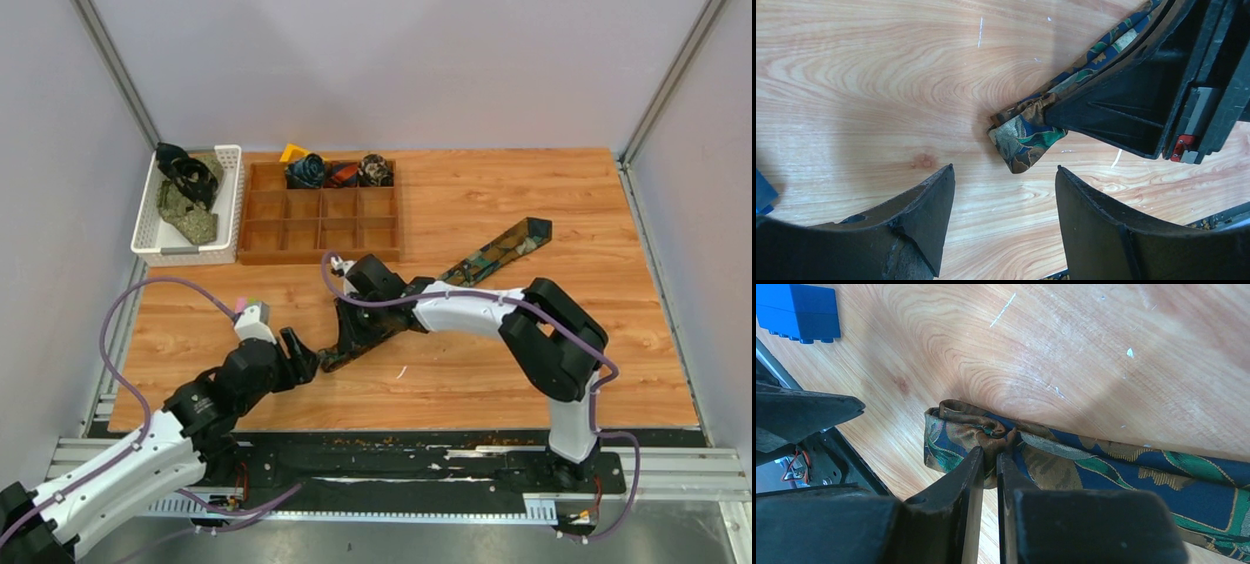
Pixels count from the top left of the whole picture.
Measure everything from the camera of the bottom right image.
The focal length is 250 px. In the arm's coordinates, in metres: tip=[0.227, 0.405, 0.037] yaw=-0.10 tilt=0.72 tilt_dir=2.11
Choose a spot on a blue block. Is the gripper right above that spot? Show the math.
Blue block: at (799, 310)
Spot straight below the gripper: (1006, 440)
Gap right in the picture ~ -0.159 m
Gap up in the picture ~ 0.087 m
Picture right, in the arm's axes = (cos(yaw), sin(yaw)) = (cos(-0.10), sin(-0.10)) = (0.995, -0.100)
Picture up, in the arm's axes = (-sin(yaw), cos(yaw)) = (0.100, 0.995)
Move = gap right * picture right + gap up * picture up = -0.159 * (0.995, -0.100) + 0.087 * (0.100, 0.995) = (-0.150, 0.102) m
Target = tip + move = (0.227, 0.405) + (-0.150, 0.102) = (0.077, 0.507) m
Distance to move = sqrt((-0.150)**2 + 0.102**2) = 0.181 m
Lined up (within 0.02 m)? 0.181 >= 0.02, so no
